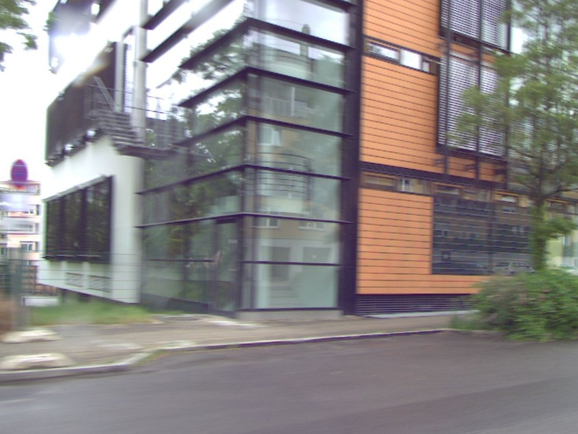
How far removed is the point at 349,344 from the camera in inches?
420

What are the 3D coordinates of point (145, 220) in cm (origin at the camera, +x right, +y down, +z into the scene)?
(-481, 11, 1846)

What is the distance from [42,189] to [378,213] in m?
9.85

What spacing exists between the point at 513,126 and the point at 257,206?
6.09 metres

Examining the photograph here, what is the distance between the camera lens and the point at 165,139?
19.0 metres

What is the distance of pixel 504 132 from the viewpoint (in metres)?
12.2

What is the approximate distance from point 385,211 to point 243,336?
256 inches

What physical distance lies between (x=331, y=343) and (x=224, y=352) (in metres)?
2.34

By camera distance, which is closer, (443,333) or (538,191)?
(443,333)

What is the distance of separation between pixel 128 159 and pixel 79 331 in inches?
366

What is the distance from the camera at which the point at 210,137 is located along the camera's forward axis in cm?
1603

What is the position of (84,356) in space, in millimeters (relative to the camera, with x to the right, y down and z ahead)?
(-3064, 1998, 8072)

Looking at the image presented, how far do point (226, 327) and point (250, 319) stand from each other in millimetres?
1172

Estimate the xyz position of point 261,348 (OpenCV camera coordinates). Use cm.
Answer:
(-50, 225, 989)

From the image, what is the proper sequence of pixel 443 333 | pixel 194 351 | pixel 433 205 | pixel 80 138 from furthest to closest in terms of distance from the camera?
pixel 80 138 → pixel 433 205 → pixel 443 333 → pixel 194 351

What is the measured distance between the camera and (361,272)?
1481 centimetres

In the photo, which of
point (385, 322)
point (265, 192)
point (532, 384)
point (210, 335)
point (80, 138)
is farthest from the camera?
point (80, 138)

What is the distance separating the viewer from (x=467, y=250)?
17.2m

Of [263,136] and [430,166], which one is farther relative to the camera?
[430,166]

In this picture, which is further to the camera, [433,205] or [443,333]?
[433,205]

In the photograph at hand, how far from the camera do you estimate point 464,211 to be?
1722 centimetres

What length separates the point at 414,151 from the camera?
16121 mm

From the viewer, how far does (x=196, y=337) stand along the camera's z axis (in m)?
10.1
